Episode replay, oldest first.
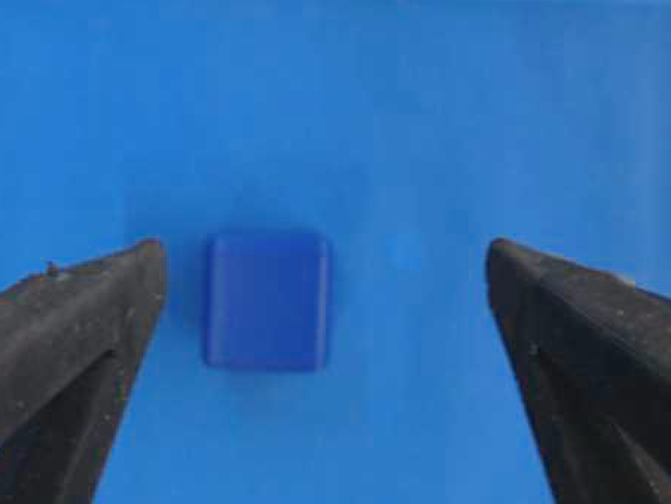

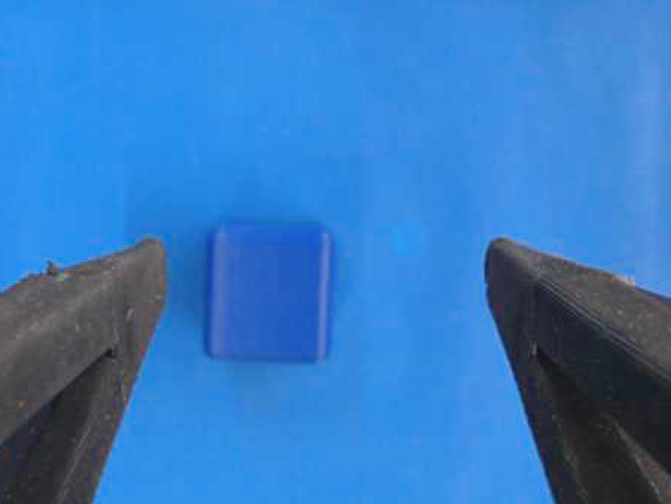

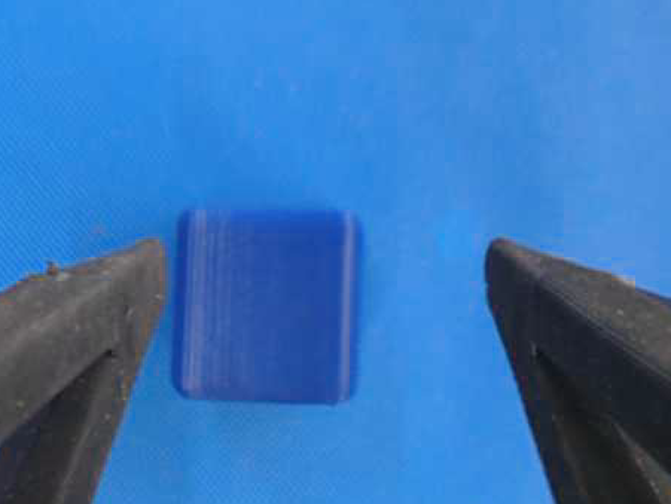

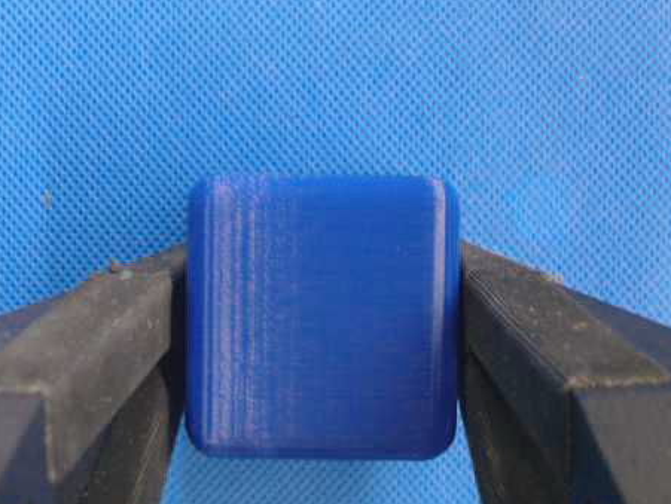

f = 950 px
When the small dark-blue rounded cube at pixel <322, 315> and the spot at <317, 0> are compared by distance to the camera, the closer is the small dark-blue rounded cube at pixel <322, 315>.
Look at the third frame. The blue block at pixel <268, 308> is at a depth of 20.1 centimeters.
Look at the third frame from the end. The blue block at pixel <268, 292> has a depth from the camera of 28.9 centimeters.
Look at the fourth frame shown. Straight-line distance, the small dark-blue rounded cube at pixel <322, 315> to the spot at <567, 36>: 7.6 centimeters.
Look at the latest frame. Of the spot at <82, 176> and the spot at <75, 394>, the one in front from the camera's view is the spot at <75, 394>.
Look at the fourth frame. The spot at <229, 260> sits 13.1 centimeters from the camera.
